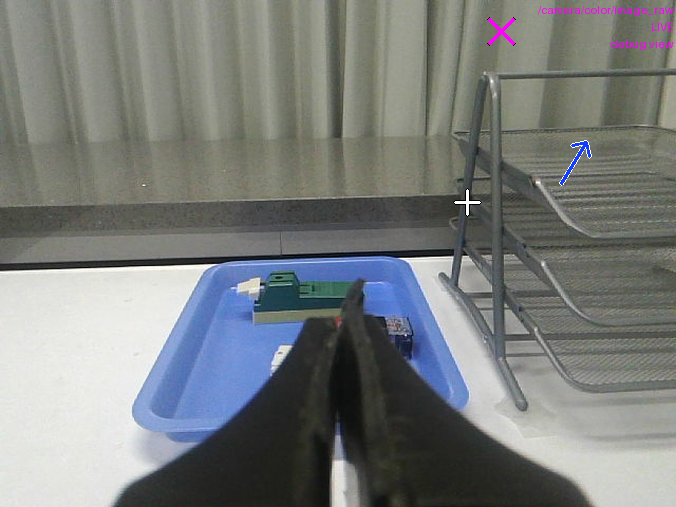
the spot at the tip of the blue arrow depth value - 647 mm
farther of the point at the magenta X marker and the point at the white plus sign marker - The point at the magenta X marker
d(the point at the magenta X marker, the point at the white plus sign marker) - 798 mm
